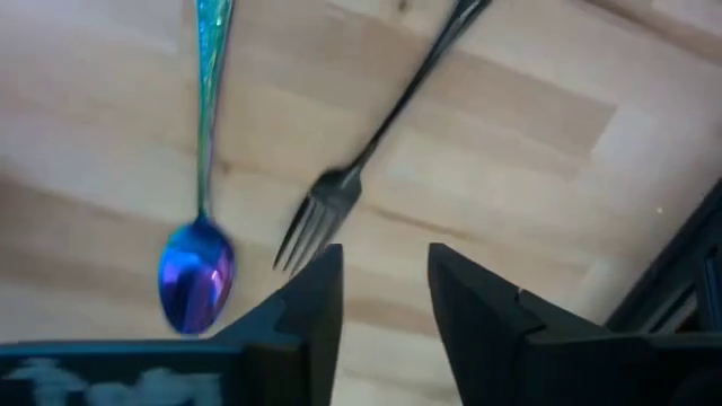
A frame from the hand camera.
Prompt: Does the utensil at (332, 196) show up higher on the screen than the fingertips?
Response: Yes

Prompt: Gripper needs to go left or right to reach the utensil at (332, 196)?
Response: Left

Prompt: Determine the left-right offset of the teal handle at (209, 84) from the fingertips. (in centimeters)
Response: Left 8.2cm

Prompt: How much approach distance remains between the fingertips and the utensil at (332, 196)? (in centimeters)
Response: Around 9.3cm

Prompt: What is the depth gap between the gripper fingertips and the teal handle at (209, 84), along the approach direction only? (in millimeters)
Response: Around 85mm

